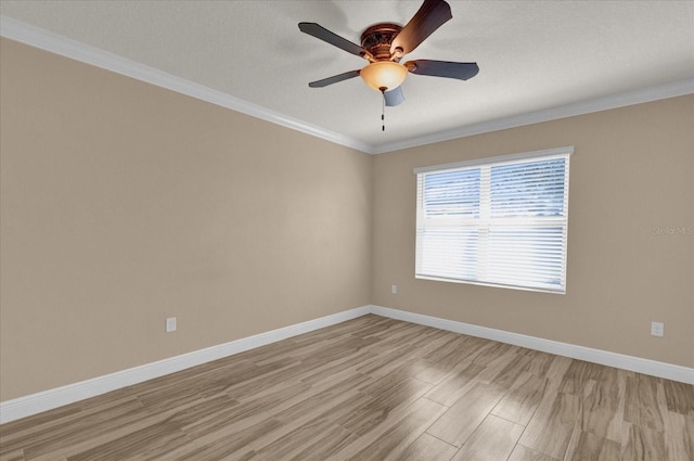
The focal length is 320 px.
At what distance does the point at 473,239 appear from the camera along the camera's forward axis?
4.01 meters

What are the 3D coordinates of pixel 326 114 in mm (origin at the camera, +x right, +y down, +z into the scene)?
(-227, -1311, 3588)

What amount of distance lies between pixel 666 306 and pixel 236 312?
4008mm

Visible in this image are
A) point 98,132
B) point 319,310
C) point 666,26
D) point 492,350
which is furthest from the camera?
point 319,310

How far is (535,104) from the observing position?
3.27 m

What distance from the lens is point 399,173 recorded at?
4707 millimetres

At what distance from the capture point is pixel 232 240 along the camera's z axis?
327 centimetres

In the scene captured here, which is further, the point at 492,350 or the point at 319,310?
the point at 319,310

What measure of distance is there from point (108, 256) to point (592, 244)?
437cm

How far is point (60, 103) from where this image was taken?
2.27 m

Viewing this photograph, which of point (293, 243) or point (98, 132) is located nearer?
point (98, 132)

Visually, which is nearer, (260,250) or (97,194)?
(97,194)

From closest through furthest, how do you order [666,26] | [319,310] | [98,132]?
1. [666,26]
2. [98,132]
3. [319,310]

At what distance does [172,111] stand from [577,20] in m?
3.11

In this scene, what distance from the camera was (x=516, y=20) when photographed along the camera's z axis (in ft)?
6.48

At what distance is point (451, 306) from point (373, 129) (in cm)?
251

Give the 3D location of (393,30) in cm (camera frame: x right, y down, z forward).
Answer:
(29, -128, 203)

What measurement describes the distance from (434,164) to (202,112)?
2.89 meters

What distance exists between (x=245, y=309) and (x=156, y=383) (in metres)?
1.00

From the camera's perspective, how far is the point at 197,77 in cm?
277

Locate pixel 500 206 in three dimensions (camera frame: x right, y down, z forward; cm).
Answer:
(182, -28, 376)

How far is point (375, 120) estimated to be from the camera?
379 centimetres

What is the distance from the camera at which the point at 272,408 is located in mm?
2273
